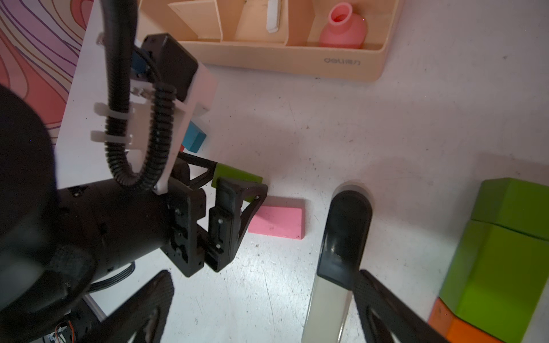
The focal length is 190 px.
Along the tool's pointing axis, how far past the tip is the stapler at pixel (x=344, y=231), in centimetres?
Approximately 4.0 cm
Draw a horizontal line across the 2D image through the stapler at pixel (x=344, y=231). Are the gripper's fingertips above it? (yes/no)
No
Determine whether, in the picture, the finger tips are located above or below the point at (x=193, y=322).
Above
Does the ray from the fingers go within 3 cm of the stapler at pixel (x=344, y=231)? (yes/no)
No
